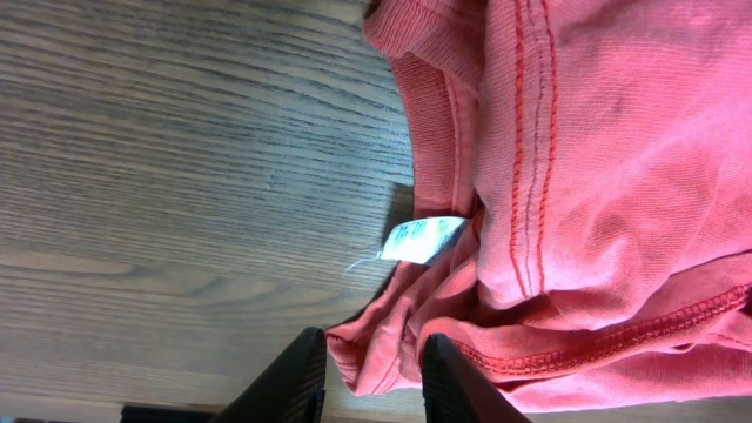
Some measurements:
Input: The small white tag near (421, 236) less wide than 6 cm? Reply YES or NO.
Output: YES
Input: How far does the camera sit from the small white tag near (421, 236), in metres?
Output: 0.154 m
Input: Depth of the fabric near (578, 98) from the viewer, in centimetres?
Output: 9.0 cm
